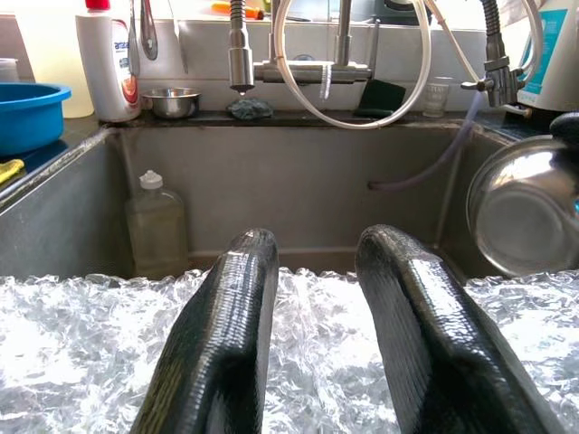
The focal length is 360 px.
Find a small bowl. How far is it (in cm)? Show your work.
Location: (174, 103)
Edges: (152, 103), (198, 103)
Span in the image = 198 - 152 = 46 px
True span ≈ 6.4 cm
Distance from the camera = focal length * true span / span in the image = 360 * 6.4 / 46 = 50.1 cm
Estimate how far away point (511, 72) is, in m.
0.41
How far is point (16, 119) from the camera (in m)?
0.35
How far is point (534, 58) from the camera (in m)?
0.44
